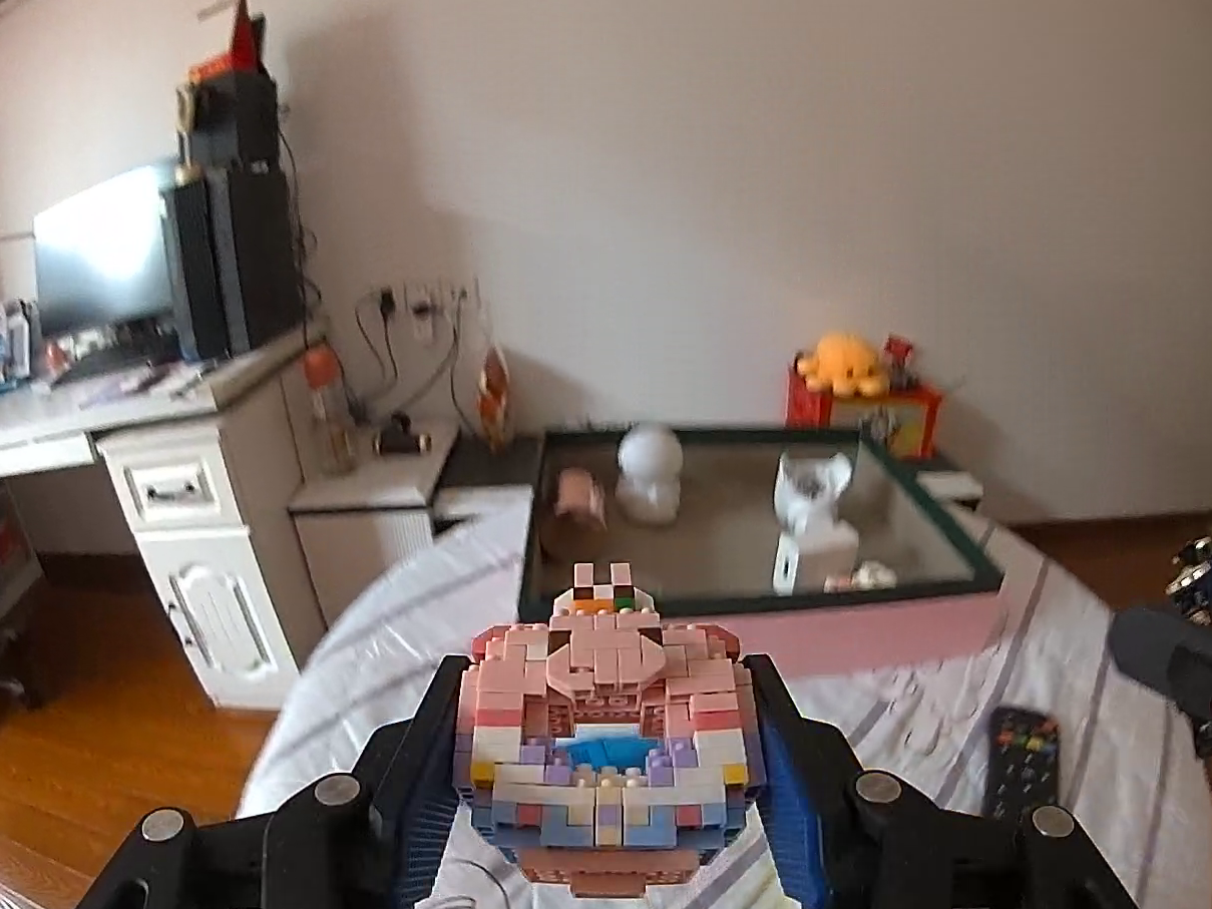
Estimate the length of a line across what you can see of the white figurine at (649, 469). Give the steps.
True span ≈ 7.5 cm
Edges: (648, 524), (651, 424)
Span in pixels = √((651 - 648)² + (524 - 424)²) = 100 px
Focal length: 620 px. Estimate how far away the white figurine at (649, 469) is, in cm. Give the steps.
Depth = focal length · true span / span in pixels = 620 · 7.5 / 100 = 46.5 cm
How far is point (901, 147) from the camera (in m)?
1.174
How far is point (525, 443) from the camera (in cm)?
140.5
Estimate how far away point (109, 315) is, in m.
1.089
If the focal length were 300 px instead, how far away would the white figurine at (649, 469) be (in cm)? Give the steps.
Depth = focal length · true span / span in pixels = 300 · 7.5 / 100 = 22.5 cm
